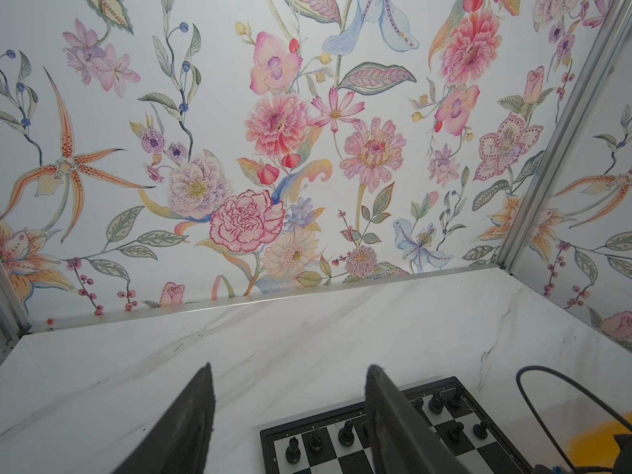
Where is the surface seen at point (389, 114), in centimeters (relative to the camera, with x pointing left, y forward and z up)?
(-14.7, 55.9, 23.5)

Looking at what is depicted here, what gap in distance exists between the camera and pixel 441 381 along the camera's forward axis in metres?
0.446

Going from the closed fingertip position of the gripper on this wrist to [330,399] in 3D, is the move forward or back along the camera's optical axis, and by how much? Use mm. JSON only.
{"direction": "forward", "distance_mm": 321}

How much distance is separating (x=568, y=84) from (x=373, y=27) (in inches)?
19.94

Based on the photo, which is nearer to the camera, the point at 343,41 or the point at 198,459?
the point at 198,459

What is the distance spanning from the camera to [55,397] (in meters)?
0.358

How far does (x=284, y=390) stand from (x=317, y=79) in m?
0.497

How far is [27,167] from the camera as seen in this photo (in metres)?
0.373

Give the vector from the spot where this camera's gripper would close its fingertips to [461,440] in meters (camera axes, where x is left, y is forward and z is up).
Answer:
(-0.198, 0.280, -0.199)

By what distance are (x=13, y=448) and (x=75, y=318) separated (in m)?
0.239

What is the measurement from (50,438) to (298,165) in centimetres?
53.6

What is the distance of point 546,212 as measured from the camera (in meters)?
0.764

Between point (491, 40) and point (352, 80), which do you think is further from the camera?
point (491, 40)

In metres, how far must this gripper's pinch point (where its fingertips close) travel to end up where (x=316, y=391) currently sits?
0.374

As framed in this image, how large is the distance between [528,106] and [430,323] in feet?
1.692

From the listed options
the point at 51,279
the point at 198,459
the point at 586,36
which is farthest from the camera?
the point at 586,36

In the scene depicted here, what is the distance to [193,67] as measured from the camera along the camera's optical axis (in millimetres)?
402

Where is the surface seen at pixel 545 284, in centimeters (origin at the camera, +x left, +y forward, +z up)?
(-60.7, 78.2, -11.7)

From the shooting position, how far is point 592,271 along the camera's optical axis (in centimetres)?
69.1

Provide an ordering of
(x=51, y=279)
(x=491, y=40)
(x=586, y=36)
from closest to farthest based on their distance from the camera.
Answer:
(x=51, y=279), (x=491, y=40), (x=586, y=36)

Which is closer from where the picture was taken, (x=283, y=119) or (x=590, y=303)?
(x=283, y=119)

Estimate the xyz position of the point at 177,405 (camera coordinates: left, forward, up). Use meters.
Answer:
(0.039, 0.072, -0.044)

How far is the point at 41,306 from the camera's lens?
465 mm

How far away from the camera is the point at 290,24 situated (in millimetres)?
426

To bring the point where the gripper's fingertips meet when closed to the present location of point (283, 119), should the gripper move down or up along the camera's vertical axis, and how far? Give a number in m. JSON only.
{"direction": "up", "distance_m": 0.254}

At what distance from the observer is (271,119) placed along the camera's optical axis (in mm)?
480

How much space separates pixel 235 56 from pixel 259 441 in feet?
1.759
